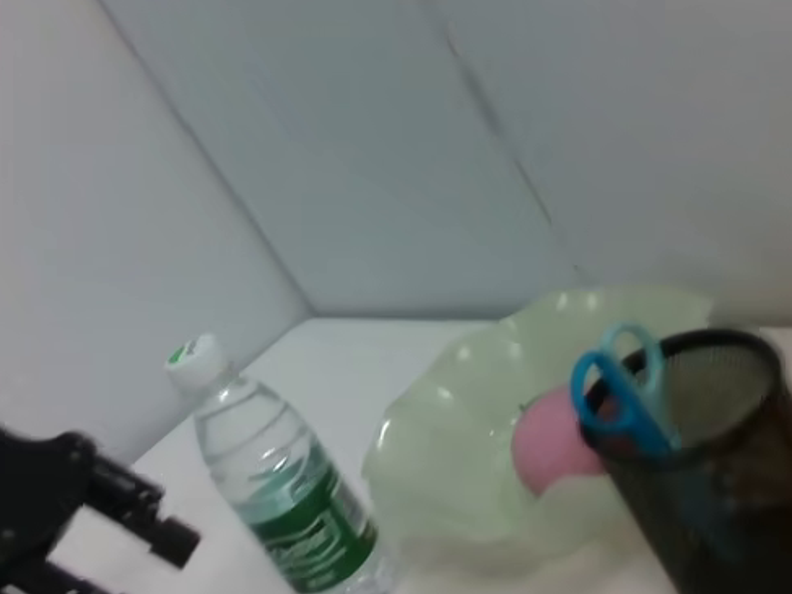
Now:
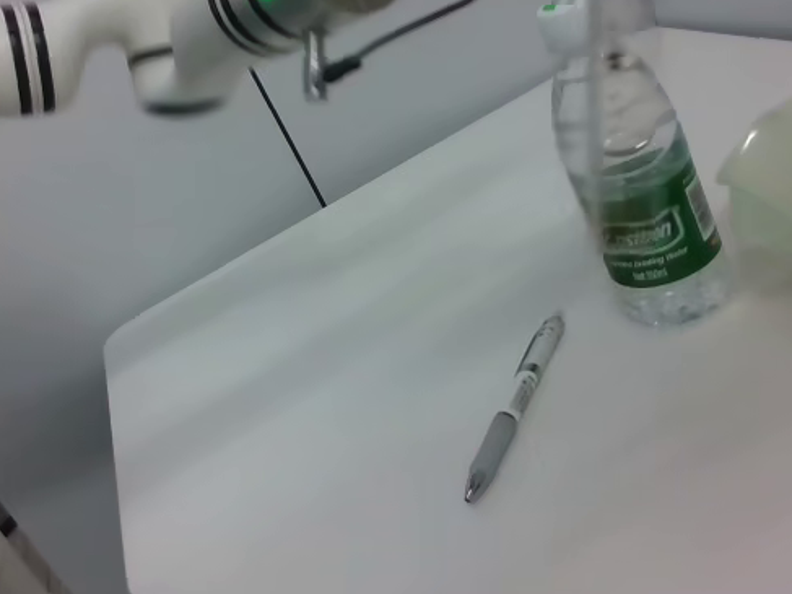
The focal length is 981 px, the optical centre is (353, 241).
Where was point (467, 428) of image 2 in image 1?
out of view
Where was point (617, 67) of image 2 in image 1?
[241, 396]
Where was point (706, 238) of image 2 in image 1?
[360, 533]
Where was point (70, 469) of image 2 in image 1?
out of view
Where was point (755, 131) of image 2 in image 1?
[388, 420]
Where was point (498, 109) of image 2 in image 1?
[188, 420]
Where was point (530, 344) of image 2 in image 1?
out of view
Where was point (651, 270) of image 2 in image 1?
[321, 575]
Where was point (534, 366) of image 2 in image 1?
out of view
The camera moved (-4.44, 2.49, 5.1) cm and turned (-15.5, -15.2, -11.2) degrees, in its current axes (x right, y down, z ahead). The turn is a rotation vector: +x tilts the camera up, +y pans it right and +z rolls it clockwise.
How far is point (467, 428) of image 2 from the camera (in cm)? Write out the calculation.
Same point in image 1: out of view, so can't triangulate
Estimated depth ≈ 52.2 cm
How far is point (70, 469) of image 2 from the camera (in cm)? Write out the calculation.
Same point in image 1: out of view, so can't triangulate
Estimated depth ≈ 94.0 cm
